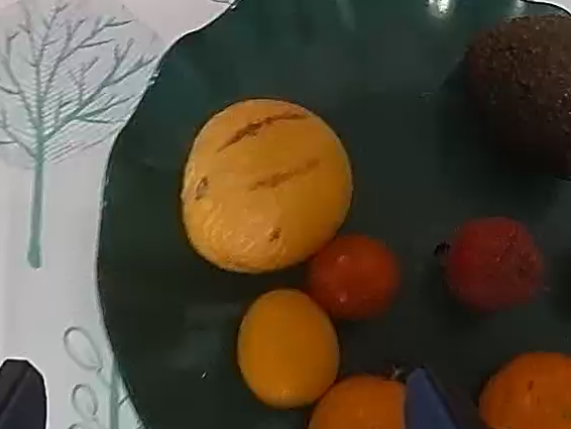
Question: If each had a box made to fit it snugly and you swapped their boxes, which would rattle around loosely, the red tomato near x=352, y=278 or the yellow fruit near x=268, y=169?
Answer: The red tomato.

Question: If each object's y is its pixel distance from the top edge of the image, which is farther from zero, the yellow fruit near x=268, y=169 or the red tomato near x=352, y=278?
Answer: The red tomato.

